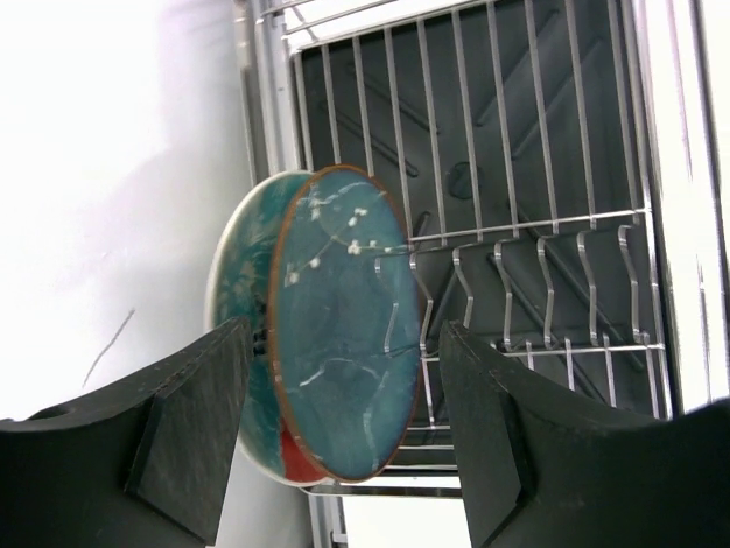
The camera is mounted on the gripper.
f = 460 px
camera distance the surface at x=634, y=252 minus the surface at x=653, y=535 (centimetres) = 31.8
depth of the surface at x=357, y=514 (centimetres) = 48.2
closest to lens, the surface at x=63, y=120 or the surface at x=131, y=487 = surface at x=131, y=487
